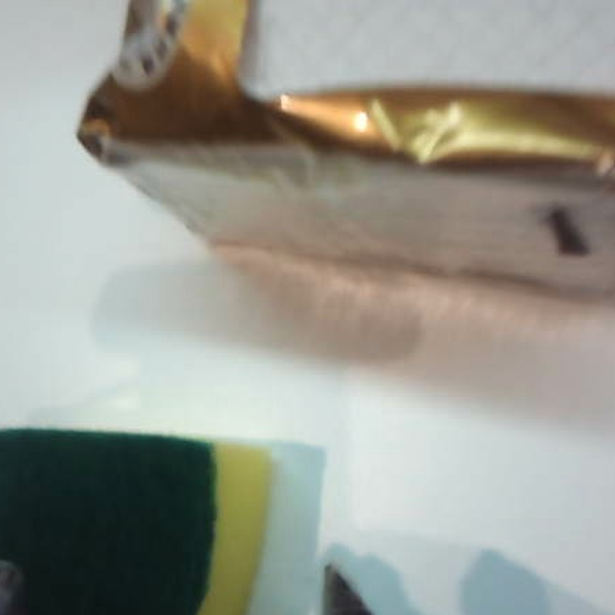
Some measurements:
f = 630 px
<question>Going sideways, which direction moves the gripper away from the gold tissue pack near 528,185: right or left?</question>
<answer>left</answer>
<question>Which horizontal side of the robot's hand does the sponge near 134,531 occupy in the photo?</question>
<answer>left</answer>
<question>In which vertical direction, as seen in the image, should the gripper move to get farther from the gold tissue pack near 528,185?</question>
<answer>down</answer>
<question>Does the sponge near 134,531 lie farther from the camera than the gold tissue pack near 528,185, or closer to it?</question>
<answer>farther</answer>
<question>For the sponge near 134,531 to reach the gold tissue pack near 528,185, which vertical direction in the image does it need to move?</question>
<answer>up</answer>
